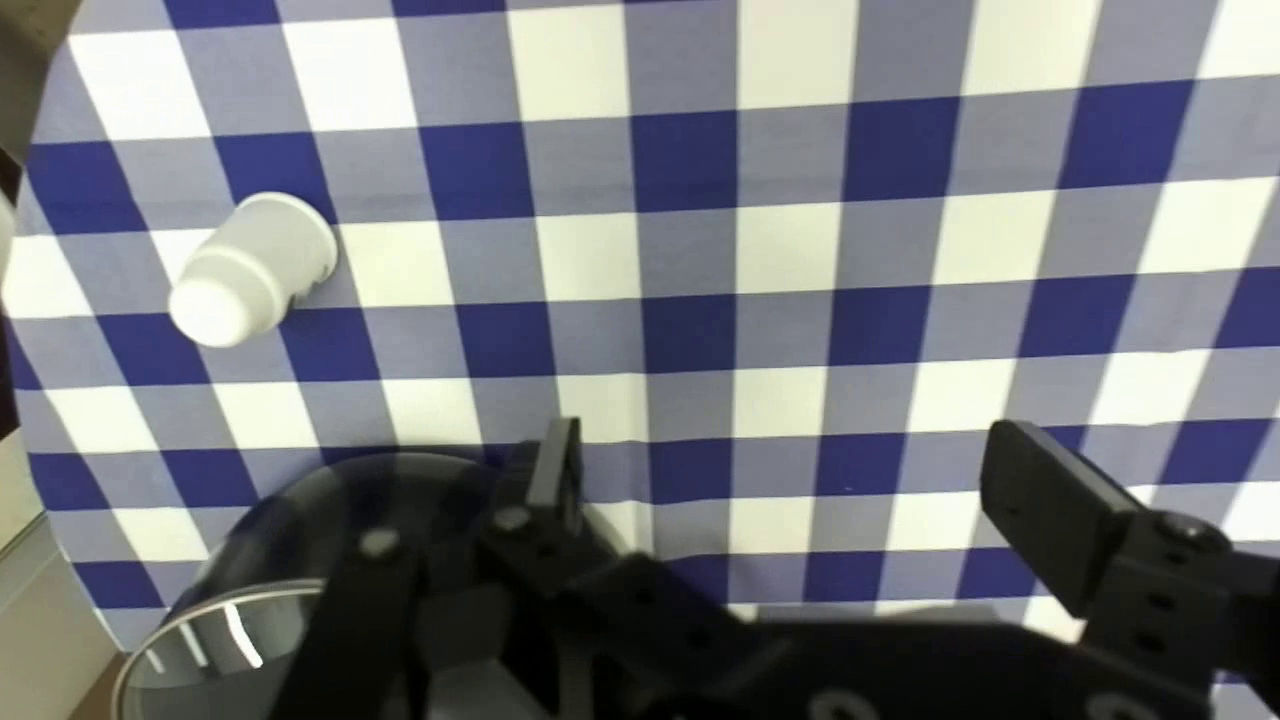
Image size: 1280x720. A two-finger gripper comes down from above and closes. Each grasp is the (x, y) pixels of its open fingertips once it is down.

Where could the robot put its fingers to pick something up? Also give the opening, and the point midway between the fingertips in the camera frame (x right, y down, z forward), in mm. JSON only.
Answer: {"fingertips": [[184, 217], [308, 330]], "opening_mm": 60, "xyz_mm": [-156, -34, 291]}

